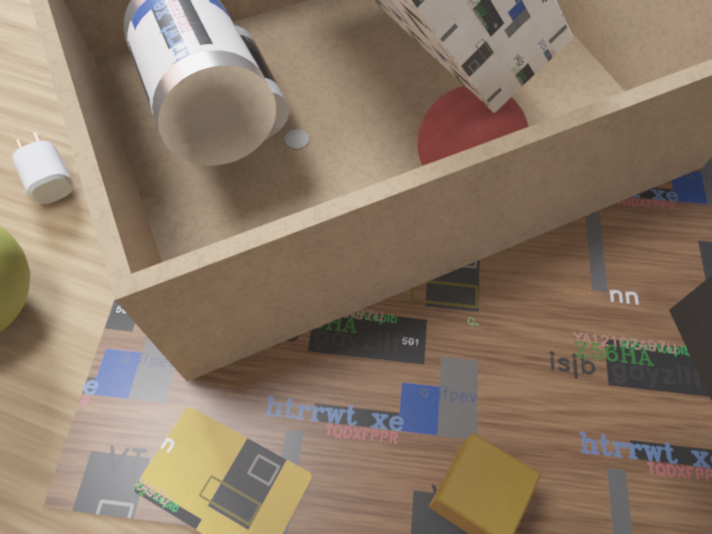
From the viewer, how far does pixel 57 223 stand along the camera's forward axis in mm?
403

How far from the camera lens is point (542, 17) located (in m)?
0.313

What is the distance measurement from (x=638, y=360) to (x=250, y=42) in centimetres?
34.7

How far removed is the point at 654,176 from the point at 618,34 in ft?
0.413

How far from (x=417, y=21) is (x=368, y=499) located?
10.42 inches

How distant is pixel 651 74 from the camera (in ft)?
1.408

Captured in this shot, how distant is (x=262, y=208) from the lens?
405 millimetres

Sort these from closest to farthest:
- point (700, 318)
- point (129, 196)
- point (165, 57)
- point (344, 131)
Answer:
point (700, 318) < point (165, 57) < point (129, 196) < point (344, 131)

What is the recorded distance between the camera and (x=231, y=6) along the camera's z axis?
19.00 inches

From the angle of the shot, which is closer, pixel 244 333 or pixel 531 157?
pixel 531 157

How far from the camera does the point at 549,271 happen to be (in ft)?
1.269

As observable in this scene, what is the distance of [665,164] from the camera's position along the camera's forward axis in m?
0.390

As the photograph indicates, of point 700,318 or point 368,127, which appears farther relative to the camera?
point 368,127

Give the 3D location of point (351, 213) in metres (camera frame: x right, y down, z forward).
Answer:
(-0.002, -0.025, 0.267)

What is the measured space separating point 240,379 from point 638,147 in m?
0.281

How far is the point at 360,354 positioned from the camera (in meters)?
0.358

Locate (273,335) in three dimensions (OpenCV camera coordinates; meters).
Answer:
(-0.050, 0.041, 0.347)
